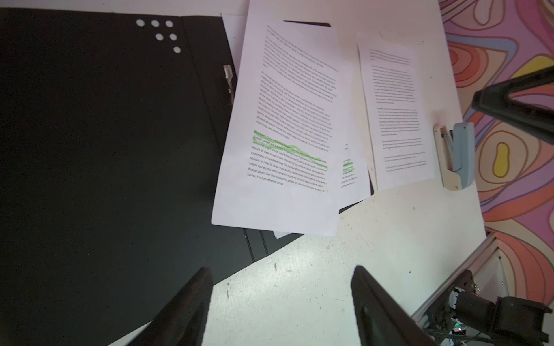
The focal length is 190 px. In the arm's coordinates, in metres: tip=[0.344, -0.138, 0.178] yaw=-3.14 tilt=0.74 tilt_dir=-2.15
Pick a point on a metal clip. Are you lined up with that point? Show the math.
Metal clip: pixel (228, 69)
Where the gripper would land, going straight down: (217, 231)
Error right in the picture ≈ 0.005 m
Error up in the picture ≈ 0.200 m
Picture right, in the arm's axes = (cos(yaw), sin(yaw)) = (cos(-3.14), sin(-3.14)) = (-1.000, -0.002)
Picture up, in the arm's axes = (-sin(yaw), cos(yaw)) = (0.002, -1.000)
Move = error right * picture right + error up * picture up = 0.005 * (-1.000, -0.002) + 0.200 * (0.002, -1.000) = (-0.005, -0.200) m
Target = tip + move = (0.344, -0.138) + (-0.005, -0.200) = (0.339, -0.338) m
Length of the move = sqrt((-0.005)^2 + (-0.200)^2) = 0.200 m
Lined up (within 0.02 m)? 0.200 >= 0.02, so no
